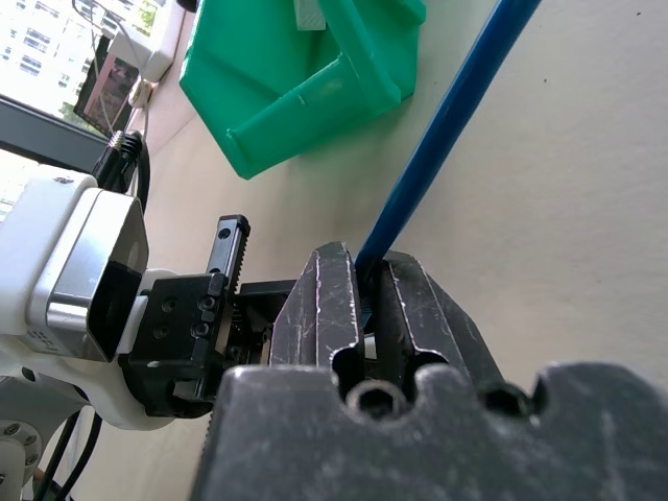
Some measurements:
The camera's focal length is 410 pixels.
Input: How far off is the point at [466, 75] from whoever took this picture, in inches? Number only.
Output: 2.6
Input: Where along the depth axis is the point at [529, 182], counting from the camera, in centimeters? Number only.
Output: 13.5
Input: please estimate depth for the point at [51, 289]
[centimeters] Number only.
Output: 9.6
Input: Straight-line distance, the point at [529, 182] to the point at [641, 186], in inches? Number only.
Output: 1.3
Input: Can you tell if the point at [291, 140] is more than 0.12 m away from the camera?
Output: Yes
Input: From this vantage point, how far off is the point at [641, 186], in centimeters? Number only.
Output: 10.8
